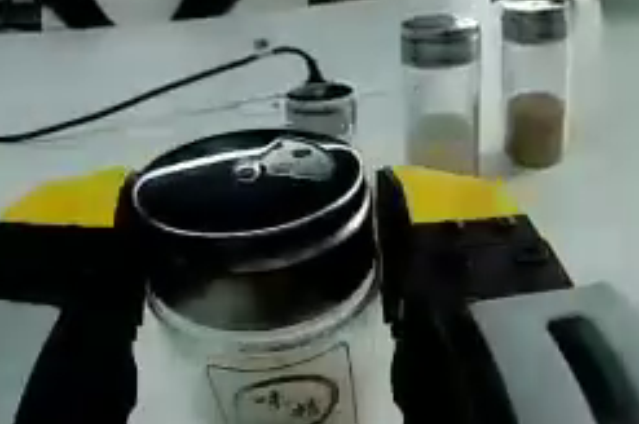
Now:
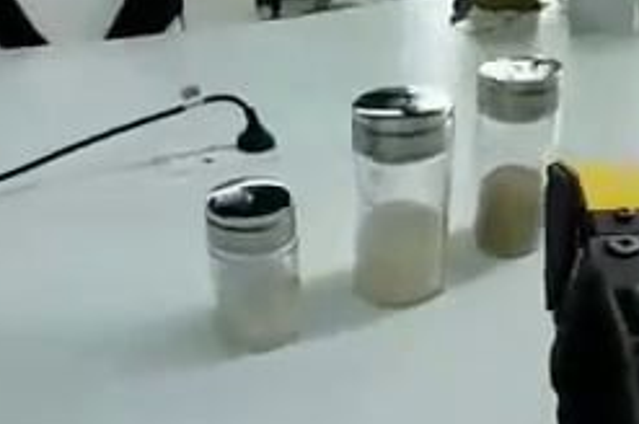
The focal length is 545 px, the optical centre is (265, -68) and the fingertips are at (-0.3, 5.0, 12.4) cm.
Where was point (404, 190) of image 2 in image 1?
[444, 99]
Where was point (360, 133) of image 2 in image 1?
[406, 44]
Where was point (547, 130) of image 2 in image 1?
[561, 57]
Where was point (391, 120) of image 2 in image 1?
[431, 30]
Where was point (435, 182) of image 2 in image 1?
[468, 92]
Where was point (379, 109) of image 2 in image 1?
[421, 26]
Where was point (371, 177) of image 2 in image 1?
[415, 88]
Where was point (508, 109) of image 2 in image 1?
[528, 32]
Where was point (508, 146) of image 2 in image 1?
[530, 67]
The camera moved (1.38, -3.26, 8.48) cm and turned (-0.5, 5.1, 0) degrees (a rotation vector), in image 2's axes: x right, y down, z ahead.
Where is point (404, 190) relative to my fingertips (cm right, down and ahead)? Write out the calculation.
Match in image 1: (444, 99)
Lens distortion: too large to triangulate
Depth ≈ 24.6 cm
Right of the camera ≈ 7.0 cm
Down from the camera ≈ 12.9 cm
From the fingertips = (right, down, depth) − fingertips = (7.0, 12.9, 24.6) − (-0.3, 5.0, 12.4) = (7.3, 7.9, 12.2) cm
Between the fingers? no
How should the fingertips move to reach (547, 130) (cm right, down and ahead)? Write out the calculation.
Match in image 1: (561, 57)
Lens distortion: too large to triangulate
Depth ≈ 27.2 cm
Right of the camera ≈ 16.4 cm
Down from the camera ≈ 11.5 cm
From the fingertips = (right, down, depth) − fingertips = (16.4, 11.5, 27.2) − (-0.3, 5.0, 12.4) = (16.7, 6.5, 14.8) cm
Between the fingers? no
